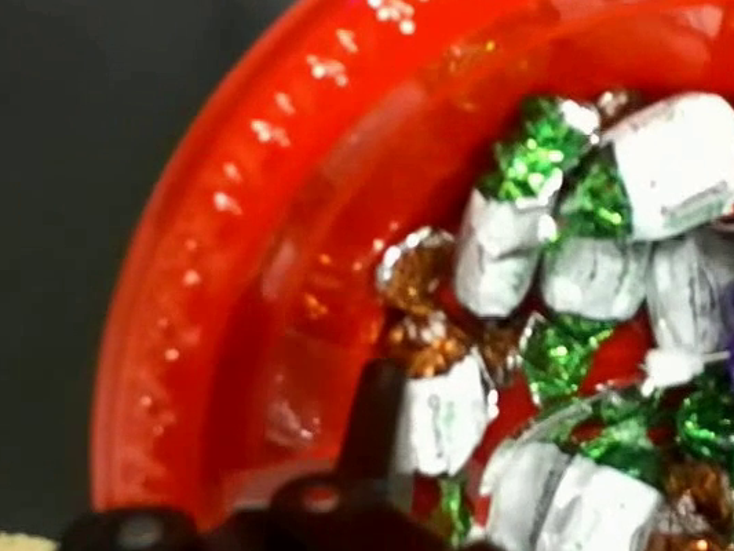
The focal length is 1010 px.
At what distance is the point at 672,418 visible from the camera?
16.7 centimetres

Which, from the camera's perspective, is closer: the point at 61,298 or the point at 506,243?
the point at 506,243

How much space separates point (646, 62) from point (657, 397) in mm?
57

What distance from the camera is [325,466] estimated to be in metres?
0.164

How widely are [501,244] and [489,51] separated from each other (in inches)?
1.34

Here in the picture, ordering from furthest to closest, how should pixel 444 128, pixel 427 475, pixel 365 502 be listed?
pixel 427 475 → pixel 444 128 → pixel 365 502

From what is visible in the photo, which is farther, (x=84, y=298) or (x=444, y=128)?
(x=84, y=298)

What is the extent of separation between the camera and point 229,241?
134 millimetres

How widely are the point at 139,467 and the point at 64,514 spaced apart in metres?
0.066

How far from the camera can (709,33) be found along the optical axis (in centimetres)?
14.3

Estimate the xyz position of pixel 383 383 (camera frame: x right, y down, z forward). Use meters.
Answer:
(0.003, 0.015, 0.145)

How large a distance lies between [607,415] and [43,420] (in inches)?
4.04

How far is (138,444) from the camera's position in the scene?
0.139 m

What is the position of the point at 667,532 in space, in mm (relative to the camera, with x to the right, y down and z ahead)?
(50, 43, 164)

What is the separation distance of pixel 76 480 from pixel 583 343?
98mm

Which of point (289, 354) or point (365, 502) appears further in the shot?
point (289, 354)

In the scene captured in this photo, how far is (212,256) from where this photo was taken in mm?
134

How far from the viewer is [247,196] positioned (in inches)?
5.24

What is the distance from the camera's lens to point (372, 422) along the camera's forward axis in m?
0.134

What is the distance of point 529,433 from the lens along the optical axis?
171 mm

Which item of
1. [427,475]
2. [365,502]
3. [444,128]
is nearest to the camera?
[365,502]

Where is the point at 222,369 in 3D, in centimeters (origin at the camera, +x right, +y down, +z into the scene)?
(-1.9, 1.3, 14.1)

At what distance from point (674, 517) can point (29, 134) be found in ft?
0.417
